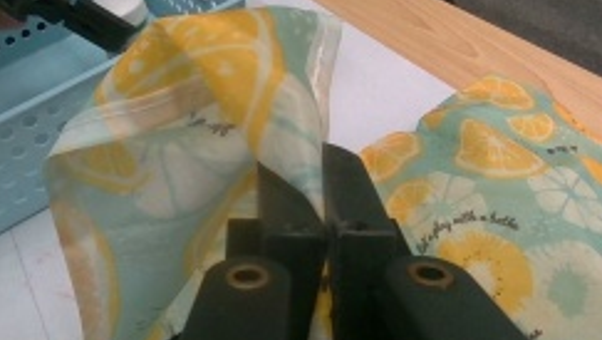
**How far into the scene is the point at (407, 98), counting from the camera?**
38.1 centimetres.

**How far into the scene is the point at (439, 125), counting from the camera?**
31.9 centimetres.

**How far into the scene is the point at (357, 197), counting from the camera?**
9.0 centimetres.

